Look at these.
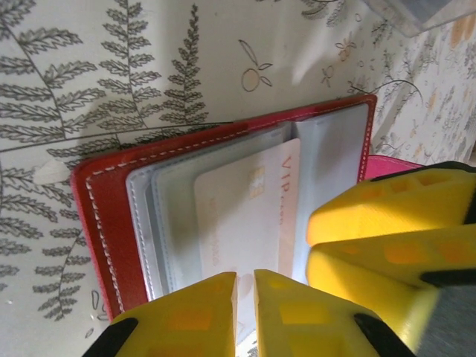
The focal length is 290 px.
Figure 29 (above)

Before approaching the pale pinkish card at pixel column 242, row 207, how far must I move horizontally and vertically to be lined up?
Left by 0.1 centimeters / up by 1.5 centimeters
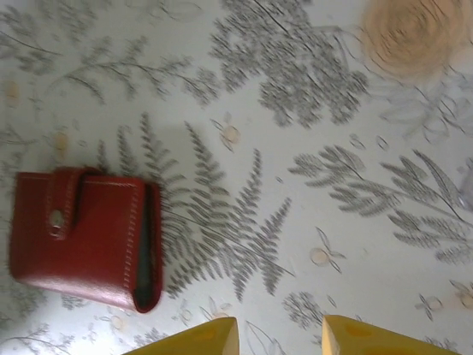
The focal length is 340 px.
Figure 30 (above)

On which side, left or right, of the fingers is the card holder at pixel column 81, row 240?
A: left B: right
A
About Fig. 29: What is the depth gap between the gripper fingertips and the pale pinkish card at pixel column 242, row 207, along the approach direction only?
2.3 centimeters
